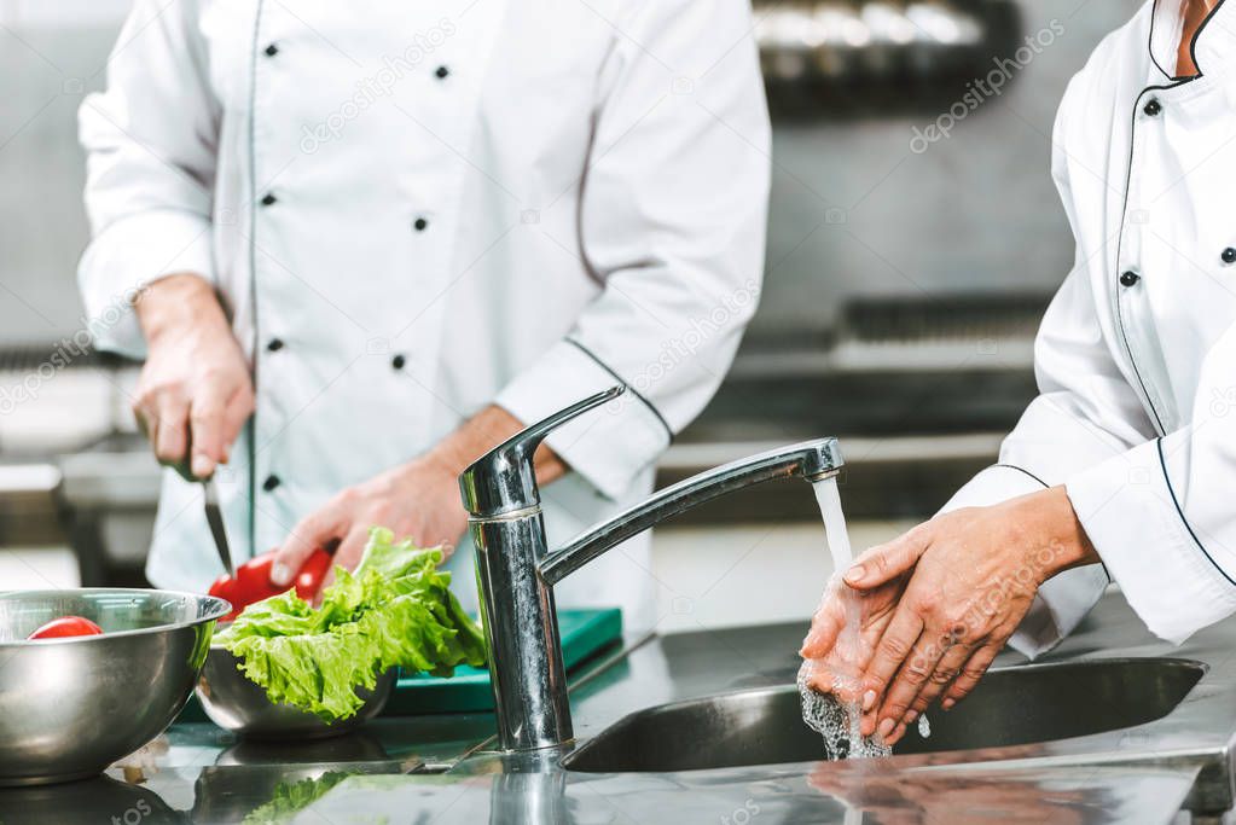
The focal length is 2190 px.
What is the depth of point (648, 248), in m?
2.200
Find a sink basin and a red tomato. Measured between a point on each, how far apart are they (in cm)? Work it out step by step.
Sink basin: pixel (959, 727), depth ≈ 179.0 cm
Red tomato: pixel (261, 581), depth ≈ 183.5 cm
Difference in the image plane ≈ 59.0 cm
Depth difference = 183.5 - 179.0 = 4.5 cm
Total distance = sqrt(difference in the image plane^2 + depth difference^2) = sqrt(59.0^2 + 4.5^2) = 59.2 cm
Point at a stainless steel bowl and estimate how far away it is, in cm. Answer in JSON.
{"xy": [266, 714], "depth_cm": 161.0}
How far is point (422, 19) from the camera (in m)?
2.207
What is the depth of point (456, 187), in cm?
221.2
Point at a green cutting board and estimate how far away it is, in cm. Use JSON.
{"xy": [477, 681], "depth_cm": 171.2}
